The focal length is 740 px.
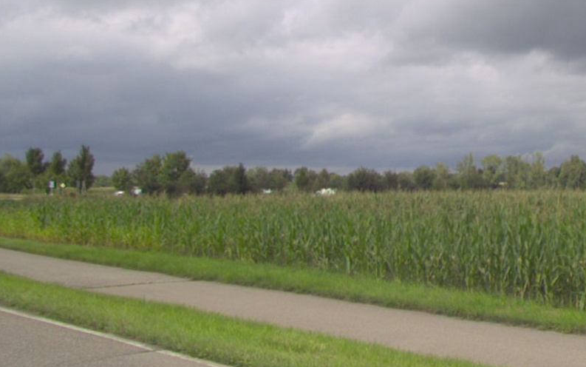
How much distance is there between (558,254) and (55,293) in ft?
29.7

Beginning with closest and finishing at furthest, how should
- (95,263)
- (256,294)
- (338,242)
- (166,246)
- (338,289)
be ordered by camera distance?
1. (338,289)
2. (256,294)
3. (338,242)
4. (95,263)
5. (166,246)

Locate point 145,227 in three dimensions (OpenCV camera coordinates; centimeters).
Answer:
(-476, 140, 2530)

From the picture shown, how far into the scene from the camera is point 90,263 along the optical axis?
69.5 feet

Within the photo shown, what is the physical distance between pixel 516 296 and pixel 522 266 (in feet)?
1.99

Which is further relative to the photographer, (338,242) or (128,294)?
(338,242)

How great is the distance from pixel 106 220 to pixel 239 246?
382 inches

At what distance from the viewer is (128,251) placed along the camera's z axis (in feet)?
76.3

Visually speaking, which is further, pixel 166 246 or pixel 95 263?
pixel 166 246

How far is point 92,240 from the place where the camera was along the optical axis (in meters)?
24.8

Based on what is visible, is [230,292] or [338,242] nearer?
[230,292]

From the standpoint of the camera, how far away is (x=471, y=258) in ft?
44.3

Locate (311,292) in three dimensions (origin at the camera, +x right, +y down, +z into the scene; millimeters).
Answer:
(378, 2023, 14250)

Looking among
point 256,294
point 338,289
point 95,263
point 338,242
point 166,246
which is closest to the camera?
point 338,289

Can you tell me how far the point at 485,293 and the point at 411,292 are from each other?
2322mm

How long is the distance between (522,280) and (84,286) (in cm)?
915

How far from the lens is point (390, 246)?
17.0 m

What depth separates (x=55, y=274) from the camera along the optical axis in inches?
754

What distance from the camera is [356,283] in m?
14.7

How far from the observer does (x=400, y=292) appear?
13457mm

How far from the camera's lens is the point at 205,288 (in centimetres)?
1599

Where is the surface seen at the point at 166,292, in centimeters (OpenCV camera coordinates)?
(-248, 212, 1536)

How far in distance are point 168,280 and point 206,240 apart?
2483 millimetres
